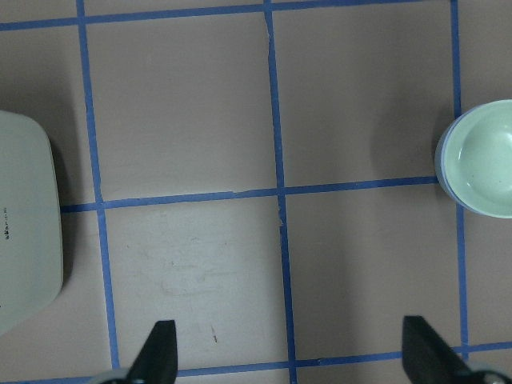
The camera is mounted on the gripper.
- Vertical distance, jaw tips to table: 0.332 m
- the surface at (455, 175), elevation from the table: 0.029 m
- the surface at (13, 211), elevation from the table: 0.104 m
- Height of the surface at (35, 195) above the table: 0.064 m
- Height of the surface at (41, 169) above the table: 0.047 m
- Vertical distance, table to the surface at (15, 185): 0.094 m
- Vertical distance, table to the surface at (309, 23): 0.000 m
